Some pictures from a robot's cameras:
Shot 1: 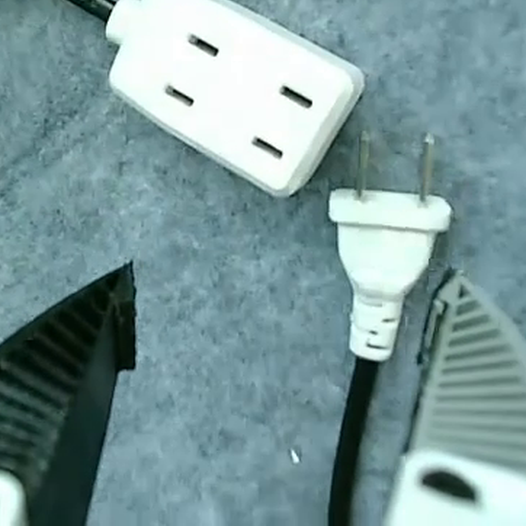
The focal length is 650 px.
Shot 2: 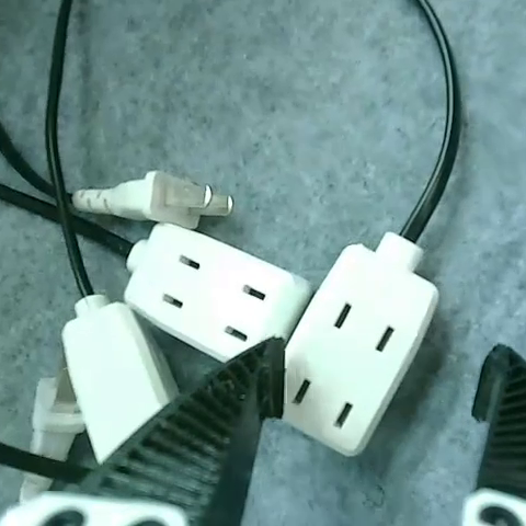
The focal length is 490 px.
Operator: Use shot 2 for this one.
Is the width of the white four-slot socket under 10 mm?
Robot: no
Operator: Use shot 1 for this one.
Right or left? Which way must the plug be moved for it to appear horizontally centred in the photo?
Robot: left
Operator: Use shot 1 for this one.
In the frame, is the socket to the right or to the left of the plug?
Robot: left
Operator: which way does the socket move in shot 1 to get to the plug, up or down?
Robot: down
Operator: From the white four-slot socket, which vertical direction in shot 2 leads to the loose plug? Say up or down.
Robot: up
